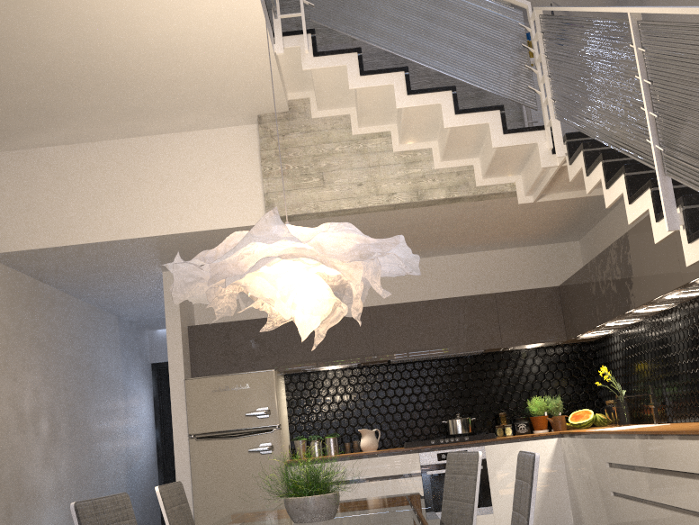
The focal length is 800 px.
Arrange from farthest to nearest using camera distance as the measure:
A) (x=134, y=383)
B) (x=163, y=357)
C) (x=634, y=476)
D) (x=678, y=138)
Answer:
(x=163, y=357), (x=134, y=383), (x=634, y=476), (x=678, y=138)

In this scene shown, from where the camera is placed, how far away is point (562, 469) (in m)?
6.96

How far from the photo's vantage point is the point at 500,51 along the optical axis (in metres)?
5.28

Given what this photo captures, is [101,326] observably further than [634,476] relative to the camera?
Yes

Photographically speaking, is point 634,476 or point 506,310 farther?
point 506,310

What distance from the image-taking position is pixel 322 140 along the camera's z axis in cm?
613

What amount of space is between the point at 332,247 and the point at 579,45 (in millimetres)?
1981

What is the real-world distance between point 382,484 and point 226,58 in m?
3.87

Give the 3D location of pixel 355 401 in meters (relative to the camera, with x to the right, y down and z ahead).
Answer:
(0.06, 1.35, 7.73)

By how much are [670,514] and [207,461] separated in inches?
156

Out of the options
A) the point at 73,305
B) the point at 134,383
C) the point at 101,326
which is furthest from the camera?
the point at 134,383

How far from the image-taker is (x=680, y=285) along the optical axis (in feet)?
15.5

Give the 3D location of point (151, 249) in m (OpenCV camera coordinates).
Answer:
(-1.63, -0.10, 6.60)

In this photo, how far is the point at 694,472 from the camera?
13.6 feet

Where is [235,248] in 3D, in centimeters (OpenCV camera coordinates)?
(-44, -6, 310)

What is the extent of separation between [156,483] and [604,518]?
6285mm

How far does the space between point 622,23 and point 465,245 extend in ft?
13.5

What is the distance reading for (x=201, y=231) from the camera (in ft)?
20.4

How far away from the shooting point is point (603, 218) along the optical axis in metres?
7.18

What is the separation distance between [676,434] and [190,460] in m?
4.28

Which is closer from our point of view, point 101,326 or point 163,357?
point 101,326

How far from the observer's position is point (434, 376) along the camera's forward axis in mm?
7755

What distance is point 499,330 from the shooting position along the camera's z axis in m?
7.49
